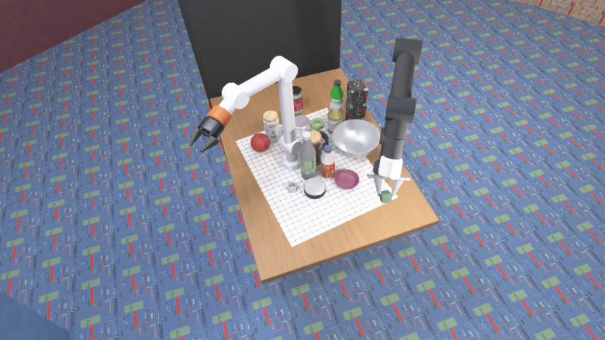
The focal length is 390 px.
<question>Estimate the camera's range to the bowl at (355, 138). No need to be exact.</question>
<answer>approximately 1.7 metres</answer>
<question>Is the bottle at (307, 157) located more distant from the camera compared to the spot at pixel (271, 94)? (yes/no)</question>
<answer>no</answer>
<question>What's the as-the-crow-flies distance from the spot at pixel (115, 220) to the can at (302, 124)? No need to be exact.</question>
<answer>approximately 1.5 metres</answer>
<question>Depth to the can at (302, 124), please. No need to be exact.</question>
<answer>approximately 1.7 metres</answer>
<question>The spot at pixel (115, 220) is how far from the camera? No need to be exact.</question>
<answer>approximately 2.5 metres</answer>
